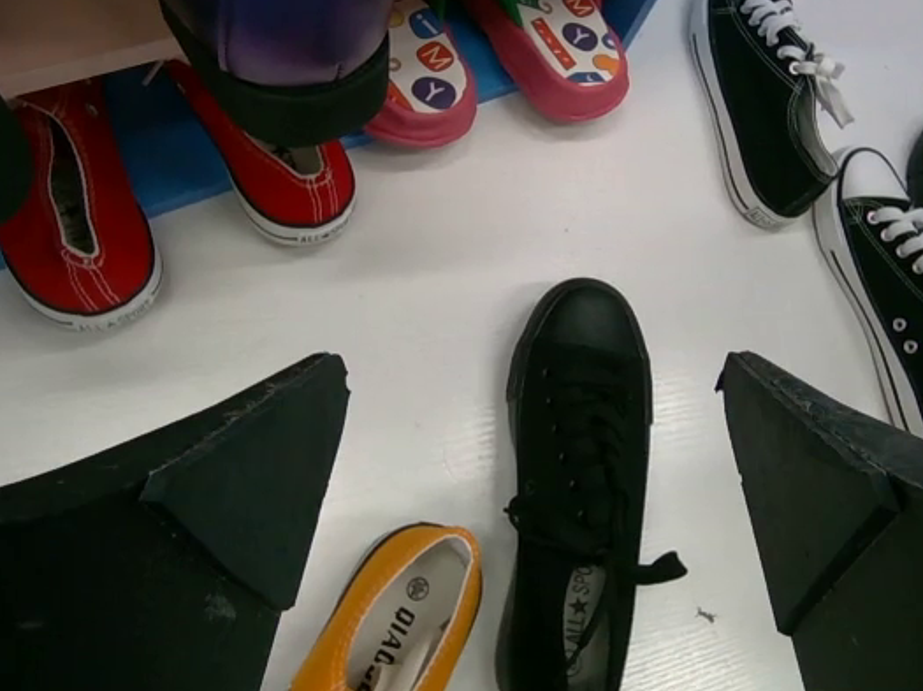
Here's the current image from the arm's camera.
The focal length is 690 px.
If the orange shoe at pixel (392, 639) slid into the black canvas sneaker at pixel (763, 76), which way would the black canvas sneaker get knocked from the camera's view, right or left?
right
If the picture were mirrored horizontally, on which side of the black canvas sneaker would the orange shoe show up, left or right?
right
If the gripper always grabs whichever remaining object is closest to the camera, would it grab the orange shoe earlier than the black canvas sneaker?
yes
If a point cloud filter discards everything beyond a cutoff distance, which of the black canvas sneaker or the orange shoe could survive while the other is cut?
the orange shoe
